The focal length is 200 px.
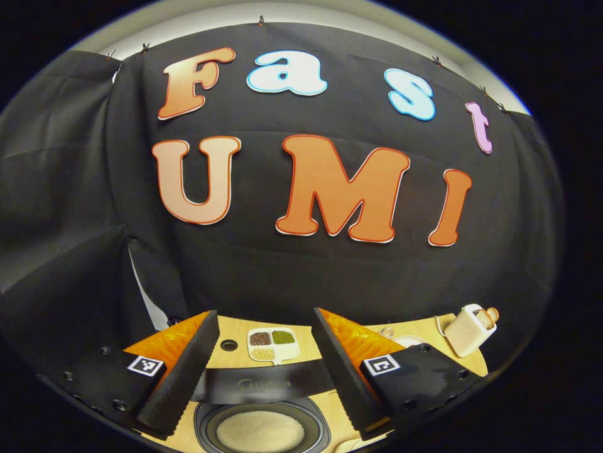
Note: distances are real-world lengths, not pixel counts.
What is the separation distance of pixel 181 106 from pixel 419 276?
93.0 cm

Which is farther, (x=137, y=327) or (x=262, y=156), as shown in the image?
(x=137, y=327)

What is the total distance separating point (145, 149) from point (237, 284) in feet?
1.802

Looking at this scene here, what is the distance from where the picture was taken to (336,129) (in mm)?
427

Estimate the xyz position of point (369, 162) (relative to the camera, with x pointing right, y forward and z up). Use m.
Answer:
(0.172, 0.453, 0.176)

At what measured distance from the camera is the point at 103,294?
392 mm

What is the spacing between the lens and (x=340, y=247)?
1.737 ft

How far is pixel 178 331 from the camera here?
94 mm

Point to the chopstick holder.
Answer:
(467, 329)

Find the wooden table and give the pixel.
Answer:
(419, 330)

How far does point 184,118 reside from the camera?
0.384 metres

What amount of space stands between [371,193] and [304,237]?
213 millimetres

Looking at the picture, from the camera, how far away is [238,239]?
51.0cm

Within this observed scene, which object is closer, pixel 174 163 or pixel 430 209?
pixel 174 163

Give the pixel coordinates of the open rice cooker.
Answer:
[260, 428]

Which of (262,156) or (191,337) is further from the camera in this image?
(262,156)

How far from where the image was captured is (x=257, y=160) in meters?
0.440

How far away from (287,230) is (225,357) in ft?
1.461

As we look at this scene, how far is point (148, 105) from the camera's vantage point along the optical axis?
351mm

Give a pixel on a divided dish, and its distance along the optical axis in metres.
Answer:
(272,345), 0.494 metres

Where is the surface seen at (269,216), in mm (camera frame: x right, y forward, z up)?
(-79, 490, 29)
